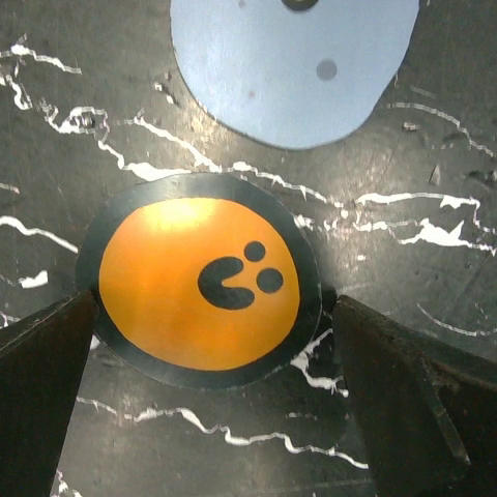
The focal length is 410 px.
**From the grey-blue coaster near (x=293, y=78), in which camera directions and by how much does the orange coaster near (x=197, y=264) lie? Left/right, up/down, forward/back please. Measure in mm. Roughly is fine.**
33mm left, 64mm down, 11mm forward

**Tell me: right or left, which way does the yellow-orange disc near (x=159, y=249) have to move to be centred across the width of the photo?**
Right

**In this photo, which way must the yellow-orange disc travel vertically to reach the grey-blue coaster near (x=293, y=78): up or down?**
Up

